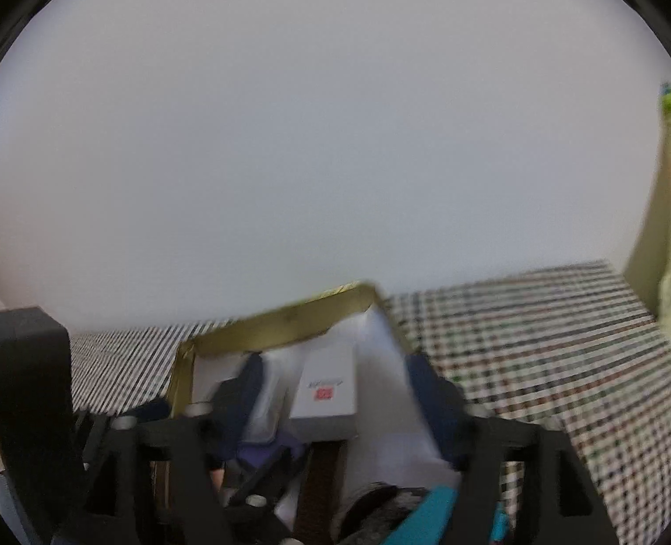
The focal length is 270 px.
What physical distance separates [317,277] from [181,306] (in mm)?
195

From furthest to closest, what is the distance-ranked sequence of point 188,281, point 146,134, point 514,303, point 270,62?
point 188,281 > point 514,303 > point 146,134 > point 270,62

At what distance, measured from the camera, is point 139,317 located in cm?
33.6

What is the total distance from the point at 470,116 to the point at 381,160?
91 millimetres

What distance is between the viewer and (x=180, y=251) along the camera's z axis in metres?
0.267

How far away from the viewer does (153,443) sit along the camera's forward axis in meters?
0.058

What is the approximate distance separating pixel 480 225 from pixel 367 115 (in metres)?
0.150

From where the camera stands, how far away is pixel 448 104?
0.178m

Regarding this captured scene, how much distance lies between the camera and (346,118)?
7.59 inches

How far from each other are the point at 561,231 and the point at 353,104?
269 millimetres

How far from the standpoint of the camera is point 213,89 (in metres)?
0.176

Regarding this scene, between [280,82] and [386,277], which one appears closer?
[280,82]

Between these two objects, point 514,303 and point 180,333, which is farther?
point 180,333

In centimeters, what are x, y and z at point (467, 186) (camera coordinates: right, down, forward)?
(12.0, -7.9, 21.9)

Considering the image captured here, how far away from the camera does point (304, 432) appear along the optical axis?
0.171m

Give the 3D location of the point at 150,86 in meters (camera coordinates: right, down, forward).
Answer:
(-0.172, -0.177, 0.164)

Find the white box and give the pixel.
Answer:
[328, 392]

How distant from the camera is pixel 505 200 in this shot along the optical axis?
0.223 metres
